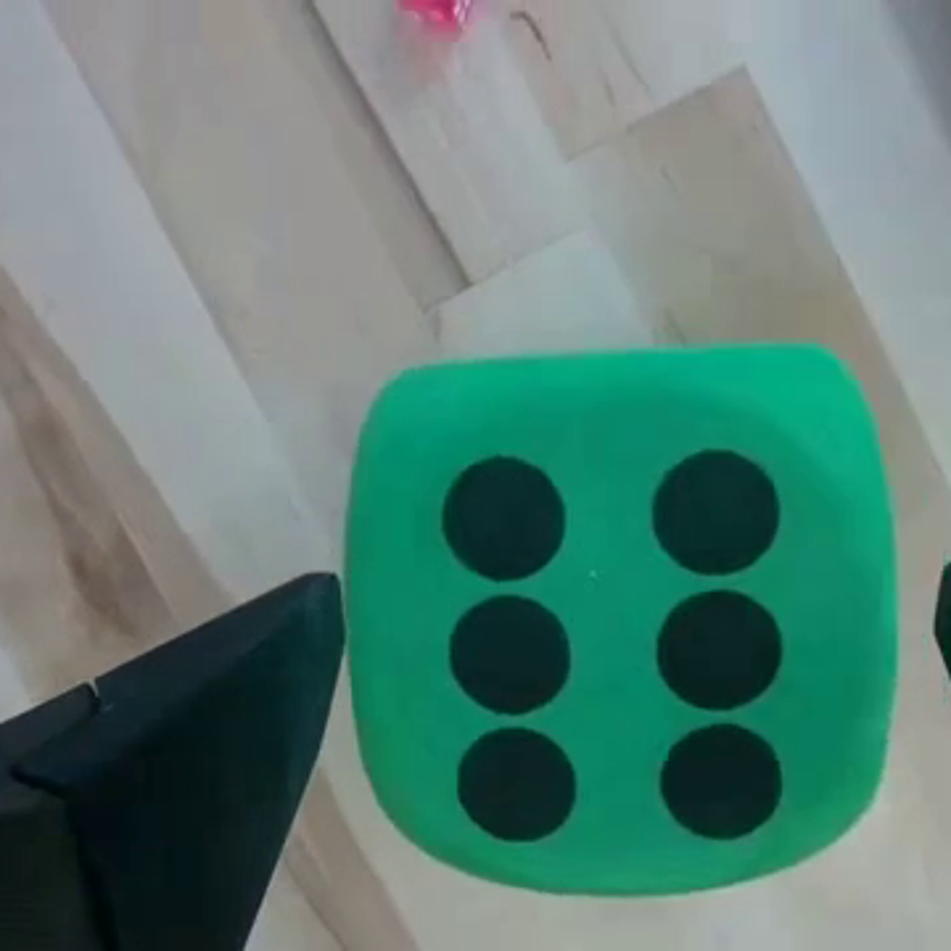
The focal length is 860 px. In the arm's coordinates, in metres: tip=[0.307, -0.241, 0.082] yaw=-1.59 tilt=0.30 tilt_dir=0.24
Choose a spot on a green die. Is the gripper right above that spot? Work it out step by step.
Green die: at (622, 571)
Where the gripper would land: (660, 604)
Gap right in the image ≈ -0.005 m
Gap up in the image ≈ 0.004 m
Image right, in the arm's axes = (cos(yaw), sin(yaw)) = (cos(-1.59), sin(-1.59)) = (-0.019, -1.000)
Image up, in the arm's axes = (-sin(yaw), cos(yaw)) = (1.000, -0.019)
Move = gap right × image right + gap up × image up = -0.005 × (-0.019, -1.000) + 0.004 × (1.000, -0.019) = (0.004, 0.005) m
Target = tip + move = (0.307, -0.241) + (0.004, 0.005) = (0.311, -0.236) m
Distance to move = √(0.004² + 0.005²) = 0.006 m
Lined up (within 0.02 m)? 0.006 < 0.02, so yes
